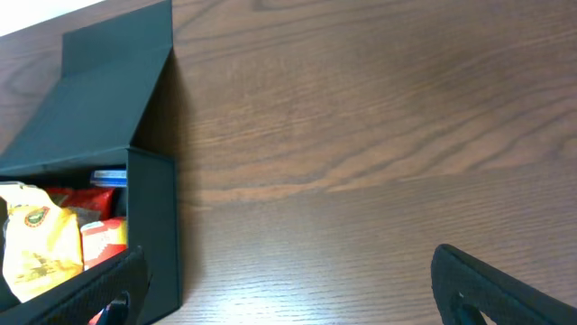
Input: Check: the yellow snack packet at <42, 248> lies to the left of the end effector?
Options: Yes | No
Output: Yes
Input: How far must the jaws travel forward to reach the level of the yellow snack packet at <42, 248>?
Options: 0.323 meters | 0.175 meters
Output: 0.175 meters
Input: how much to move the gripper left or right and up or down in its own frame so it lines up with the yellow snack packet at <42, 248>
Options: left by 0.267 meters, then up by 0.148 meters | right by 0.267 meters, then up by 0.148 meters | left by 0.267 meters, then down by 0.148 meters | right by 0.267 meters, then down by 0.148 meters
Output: left by 0.267 meters, then down by 0.148 meters
